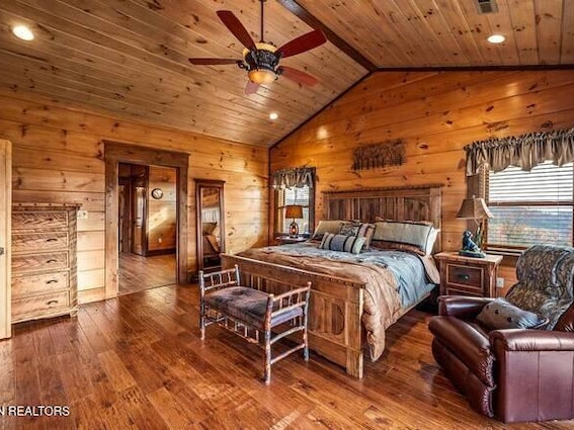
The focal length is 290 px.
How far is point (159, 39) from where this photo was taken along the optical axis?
3.29 m

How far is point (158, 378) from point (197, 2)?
342 centimetres

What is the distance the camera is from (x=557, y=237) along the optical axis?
3128 mm

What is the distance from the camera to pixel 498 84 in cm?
347

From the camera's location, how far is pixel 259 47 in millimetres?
2395

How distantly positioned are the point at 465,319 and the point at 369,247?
1.72m

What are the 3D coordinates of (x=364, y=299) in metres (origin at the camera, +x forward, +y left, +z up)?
(2.28, -0.62, -0.67)

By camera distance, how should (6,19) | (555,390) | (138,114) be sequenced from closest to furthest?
1. (555,390)
2. (6,19)
3. (138,114)

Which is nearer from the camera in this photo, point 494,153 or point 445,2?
point 445,2

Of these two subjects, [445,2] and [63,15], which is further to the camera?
[63,15]

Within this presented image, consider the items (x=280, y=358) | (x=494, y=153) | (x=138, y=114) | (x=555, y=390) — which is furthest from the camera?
(x=138, y=114)

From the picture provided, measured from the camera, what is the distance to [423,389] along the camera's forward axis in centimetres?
212

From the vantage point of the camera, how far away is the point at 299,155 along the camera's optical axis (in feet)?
19.3

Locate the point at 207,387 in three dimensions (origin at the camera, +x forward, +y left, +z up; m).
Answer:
(2.21, 0.60, -1.29)

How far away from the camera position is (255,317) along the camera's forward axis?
2353 mm

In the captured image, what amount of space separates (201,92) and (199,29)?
1186 mm

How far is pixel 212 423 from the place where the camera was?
1831 millimetres

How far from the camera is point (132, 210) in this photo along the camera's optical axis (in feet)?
28.8

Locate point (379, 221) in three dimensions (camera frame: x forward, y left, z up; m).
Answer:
(4.29, -1.38, -0.09)

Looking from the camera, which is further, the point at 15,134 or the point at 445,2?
the point at 15,134

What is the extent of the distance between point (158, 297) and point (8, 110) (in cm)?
300

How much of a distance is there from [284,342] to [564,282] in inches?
90.3

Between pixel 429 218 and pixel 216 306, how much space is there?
305 centimetres
